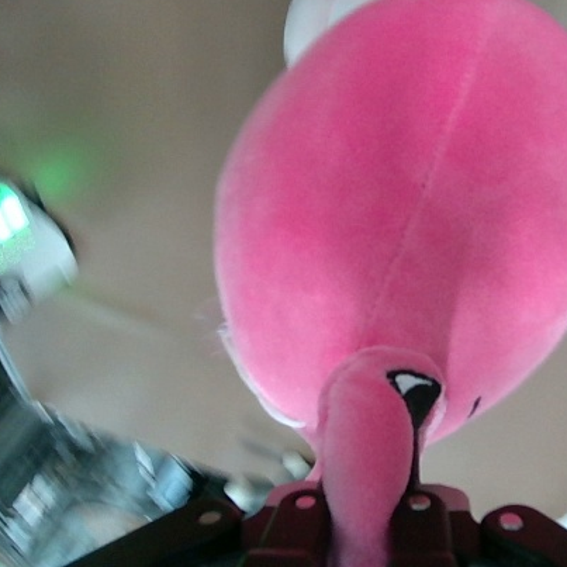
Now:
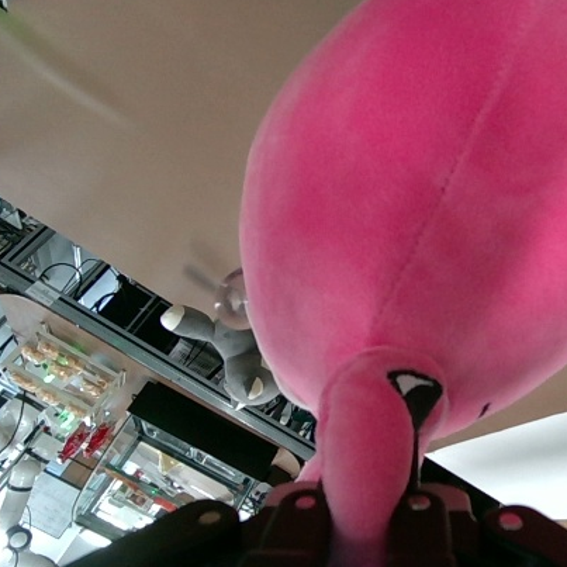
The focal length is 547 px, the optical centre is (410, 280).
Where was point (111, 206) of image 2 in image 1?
[170, 406]
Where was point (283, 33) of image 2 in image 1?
hidden
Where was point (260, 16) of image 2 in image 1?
hidden
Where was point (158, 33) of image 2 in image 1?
[183, 264]
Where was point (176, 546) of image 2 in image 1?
on the gripper
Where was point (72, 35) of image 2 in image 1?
[119, 282]
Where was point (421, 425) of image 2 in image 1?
on the gripper
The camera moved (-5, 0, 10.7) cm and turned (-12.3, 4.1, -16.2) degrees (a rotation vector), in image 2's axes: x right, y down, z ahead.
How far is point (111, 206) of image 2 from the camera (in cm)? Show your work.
In image 1: (170, 406)
Lens distortion: small
Corrected for the turn = (170, 406) rotated by (12.3, -4.1, 16.2) degrees = (116, 212)
Shift in y = 212 - 206 = 6 px, too small to triangulate
Estimated depth: about 99.3 cm
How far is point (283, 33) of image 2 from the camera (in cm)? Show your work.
In image 1: hidden, so can't triangulate
Estimated depth: about 52.7 cm
